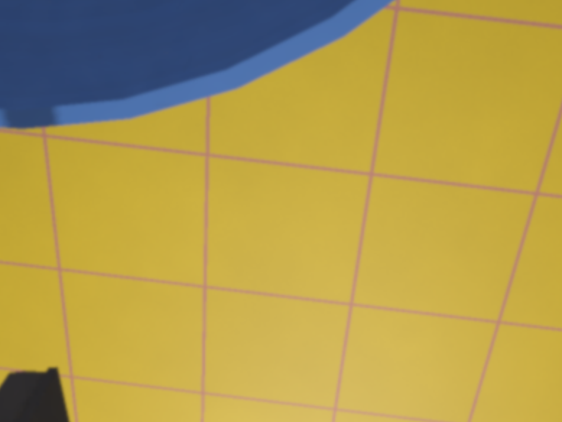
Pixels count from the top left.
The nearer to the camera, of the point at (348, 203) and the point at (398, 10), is the point at (398, 10).
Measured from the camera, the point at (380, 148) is 16.1 cm away.
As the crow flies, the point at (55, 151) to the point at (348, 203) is 7.1 cm.
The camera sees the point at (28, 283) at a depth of 19.3 cm.
